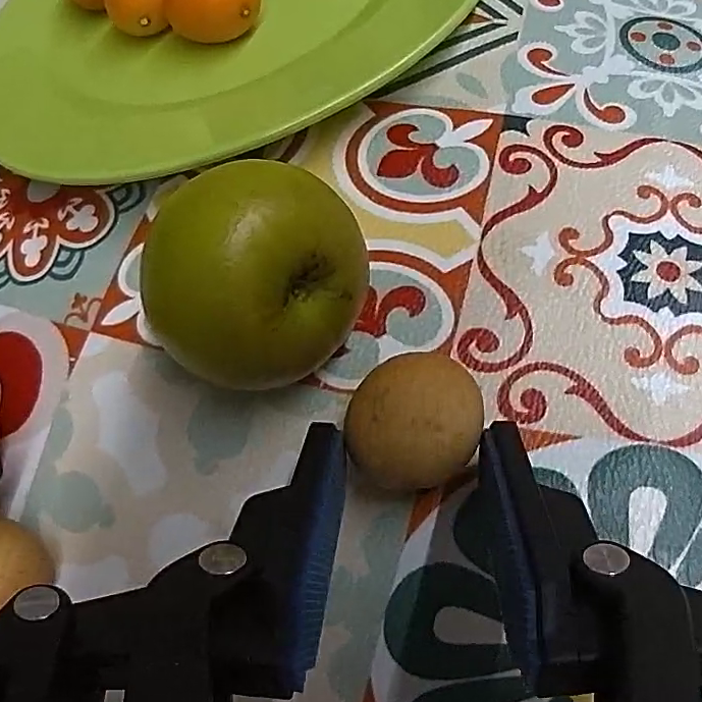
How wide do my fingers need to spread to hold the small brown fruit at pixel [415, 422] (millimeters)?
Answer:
27 mm
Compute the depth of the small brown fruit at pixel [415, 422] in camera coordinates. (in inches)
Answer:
4.5 in
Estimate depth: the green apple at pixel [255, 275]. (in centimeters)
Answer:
11.3 cm
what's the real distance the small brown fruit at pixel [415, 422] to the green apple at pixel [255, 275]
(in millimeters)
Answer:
40 mm
